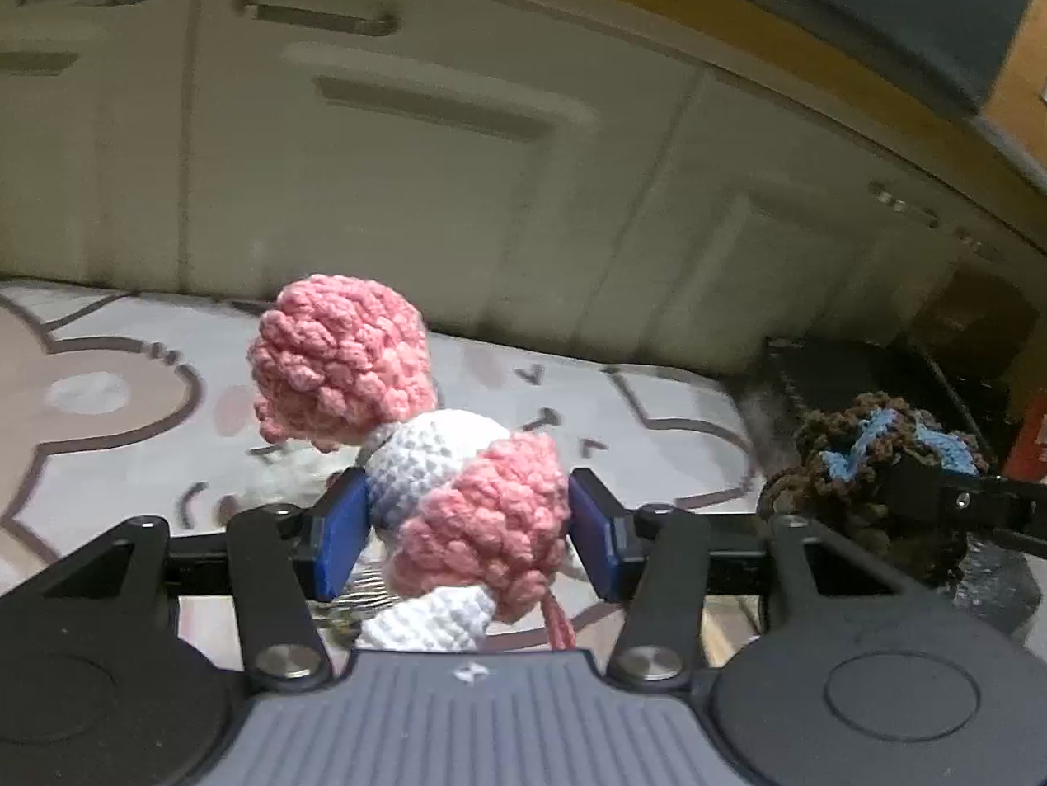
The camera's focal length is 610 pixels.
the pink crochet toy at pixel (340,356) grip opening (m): 0.048
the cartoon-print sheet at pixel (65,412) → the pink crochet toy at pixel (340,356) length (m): 0.338
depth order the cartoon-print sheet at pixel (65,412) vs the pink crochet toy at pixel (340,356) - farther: cartoon-print sheet
